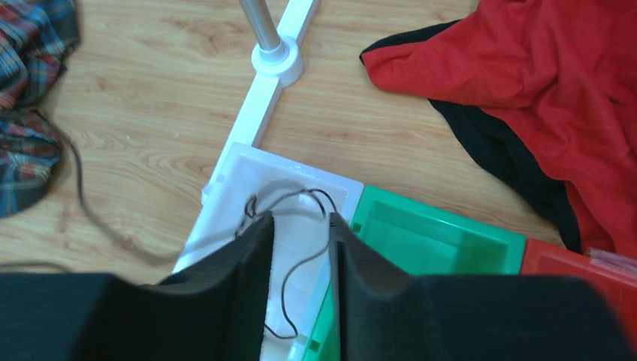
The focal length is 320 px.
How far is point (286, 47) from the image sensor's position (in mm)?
359

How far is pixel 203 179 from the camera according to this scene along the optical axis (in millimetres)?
365

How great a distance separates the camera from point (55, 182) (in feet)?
1.277

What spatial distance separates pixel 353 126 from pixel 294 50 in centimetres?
10.9

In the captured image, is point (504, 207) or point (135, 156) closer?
point (504, 207)

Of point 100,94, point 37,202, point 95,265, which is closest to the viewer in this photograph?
point 95,265

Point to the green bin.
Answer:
(436, 241)

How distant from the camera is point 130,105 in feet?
1.342

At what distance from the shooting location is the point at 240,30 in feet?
1.378

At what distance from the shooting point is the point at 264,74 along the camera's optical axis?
0.364 meters

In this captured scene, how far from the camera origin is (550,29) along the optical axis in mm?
278

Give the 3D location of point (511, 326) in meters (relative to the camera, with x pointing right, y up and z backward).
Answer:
(0.019, -0.014, -0.030)

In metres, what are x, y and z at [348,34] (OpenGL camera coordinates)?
(0.041, 0.177, -0.395)

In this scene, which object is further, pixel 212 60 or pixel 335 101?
pixel 212 60

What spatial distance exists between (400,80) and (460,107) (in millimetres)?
70

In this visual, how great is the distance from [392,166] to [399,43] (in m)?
0.139

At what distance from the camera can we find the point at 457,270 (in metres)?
0.295

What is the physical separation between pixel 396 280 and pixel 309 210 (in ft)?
0.860
